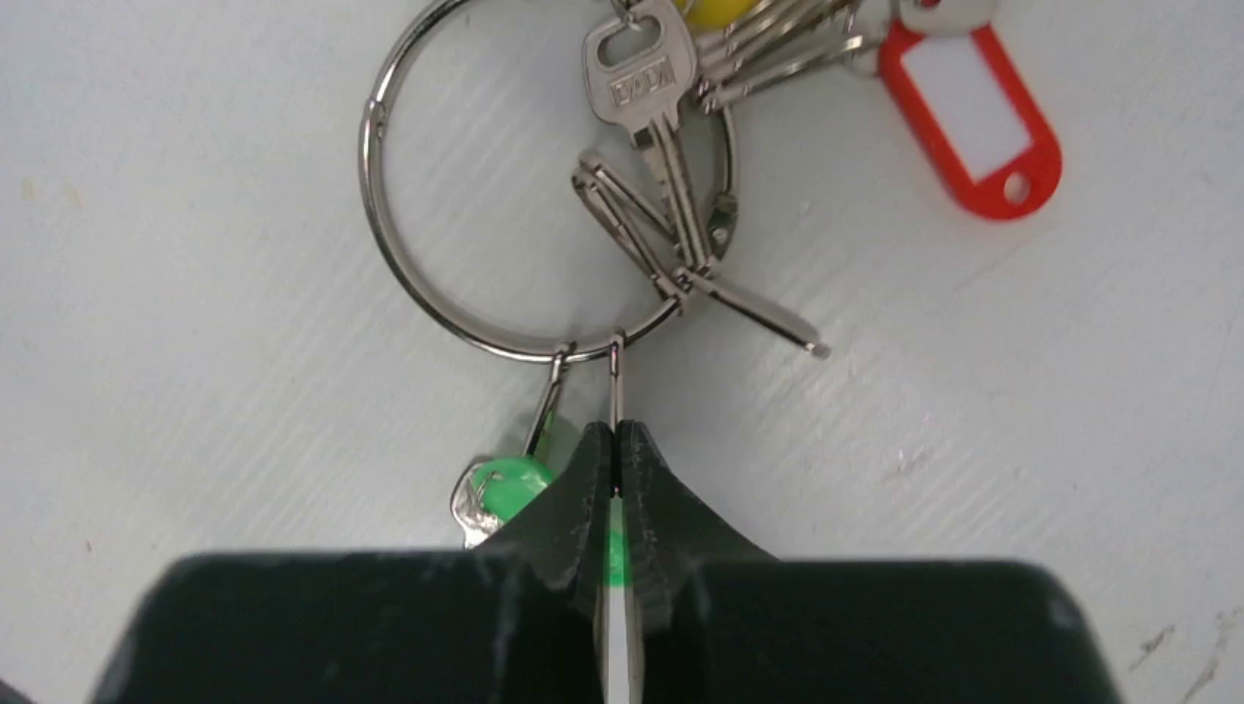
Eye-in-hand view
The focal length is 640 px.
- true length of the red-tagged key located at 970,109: 42 mm
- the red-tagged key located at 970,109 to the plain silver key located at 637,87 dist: 69 mm
